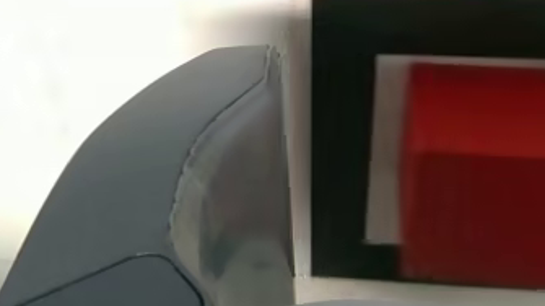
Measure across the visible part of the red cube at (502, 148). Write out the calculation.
True span: about 5.6 cm
Endpoints: (497, 285), (506, 67)
Span in pixels = sqrt((506 - 497)^2 + (285 - 67)^2) = 218 px
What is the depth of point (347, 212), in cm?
20.4
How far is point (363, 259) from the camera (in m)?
0.21
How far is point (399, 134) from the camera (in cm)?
18.5
